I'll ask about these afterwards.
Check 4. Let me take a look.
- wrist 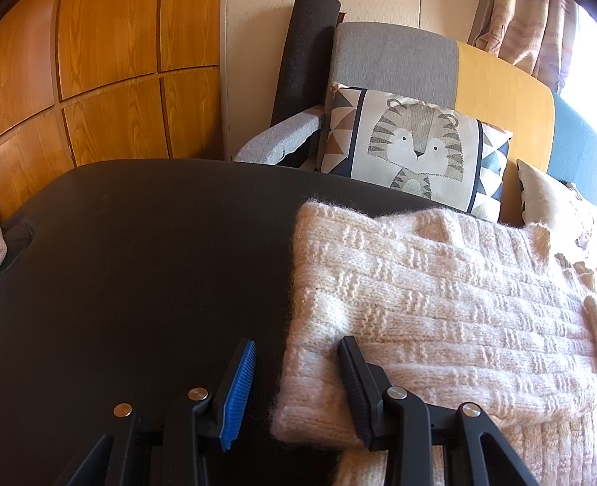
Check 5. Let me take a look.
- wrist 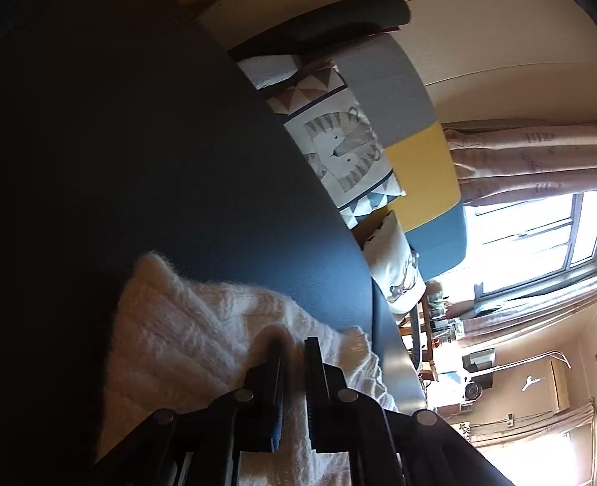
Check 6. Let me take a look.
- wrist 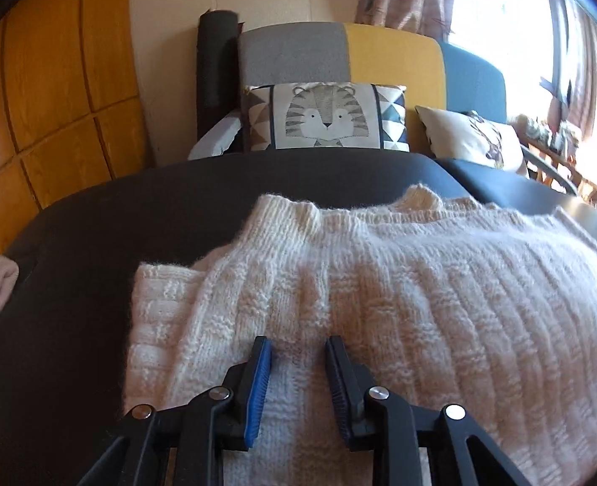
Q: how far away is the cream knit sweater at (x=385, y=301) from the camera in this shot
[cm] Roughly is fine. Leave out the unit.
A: 11
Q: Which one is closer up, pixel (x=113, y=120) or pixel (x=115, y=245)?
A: pixel (x=115, y=245)
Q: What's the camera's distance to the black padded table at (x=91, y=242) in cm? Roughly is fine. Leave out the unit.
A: 25
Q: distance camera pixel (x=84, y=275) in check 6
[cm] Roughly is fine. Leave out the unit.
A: 20
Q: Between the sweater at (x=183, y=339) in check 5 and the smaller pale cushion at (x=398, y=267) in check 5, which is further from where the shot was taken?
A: smaller pale cushion
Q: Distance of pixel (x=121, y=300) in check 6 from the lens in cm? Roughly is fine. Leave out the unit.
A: 17
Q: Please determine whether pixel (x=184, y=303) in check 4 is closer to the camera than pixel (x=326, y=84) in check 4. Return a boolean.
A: true
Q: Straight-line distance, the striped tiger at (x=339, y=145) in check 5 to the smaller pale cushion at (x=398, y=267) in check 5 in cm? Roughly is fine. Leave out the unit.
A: 53
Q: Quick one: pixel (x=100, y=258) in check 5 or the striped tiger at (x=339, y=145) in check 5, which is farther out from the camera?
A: striped tiger at (x=339, y=145) in check 5
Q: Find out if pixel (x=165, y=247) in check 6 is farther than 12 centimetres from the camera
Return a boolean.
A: true
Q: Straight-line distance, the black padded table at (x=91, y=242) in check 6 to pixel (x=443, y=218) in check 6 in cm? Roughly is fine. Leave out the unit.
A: 38
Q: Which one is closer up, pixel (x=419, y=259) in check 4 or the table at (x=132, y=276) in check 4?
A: pixel (x=419, y=259) in check 4
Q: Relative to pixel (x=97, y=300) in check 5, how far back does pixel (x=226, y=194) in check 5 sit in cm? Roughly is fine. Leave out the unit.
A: 11
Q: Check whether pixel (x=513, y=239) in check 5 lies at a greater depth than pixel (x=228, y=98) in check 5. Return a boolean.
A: true
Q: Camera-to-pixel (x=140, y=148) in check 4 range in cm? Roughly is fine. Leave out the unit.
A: 68
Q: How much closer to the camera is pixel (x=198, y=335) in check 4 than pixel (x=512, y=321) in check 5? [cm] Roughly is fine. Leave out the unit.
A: 130
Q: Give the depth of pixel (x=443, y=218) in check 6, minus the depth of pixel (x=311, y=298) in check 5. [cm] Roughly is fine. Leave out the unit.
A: -8
